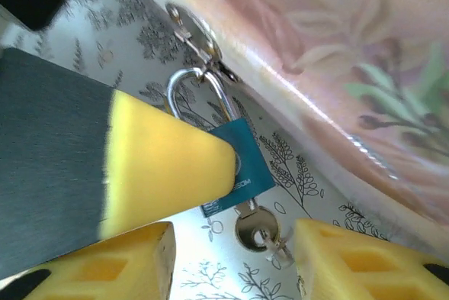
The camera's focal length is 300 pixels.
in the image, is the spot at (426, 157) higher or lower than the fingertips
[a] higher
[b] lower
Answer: [a] higher
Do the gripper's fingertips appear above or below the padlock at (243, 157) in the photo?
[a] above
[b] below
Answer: [b] below
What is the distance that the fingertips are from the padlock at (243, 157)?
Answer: 2.4 centimeters.
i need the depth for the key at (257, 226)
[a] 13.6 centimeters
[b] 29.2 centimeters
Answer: [a] 13.6 centimeters
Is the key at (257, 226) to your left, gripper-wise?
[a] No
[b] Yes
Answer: [a] No
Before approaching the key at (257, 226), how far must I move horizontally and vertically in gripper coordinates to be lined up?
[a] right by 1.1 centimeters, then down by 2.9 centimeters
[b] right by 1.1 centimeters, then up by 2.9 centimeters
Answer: [a] right by 1.1 centimeters, then down by 2.9 centimeters
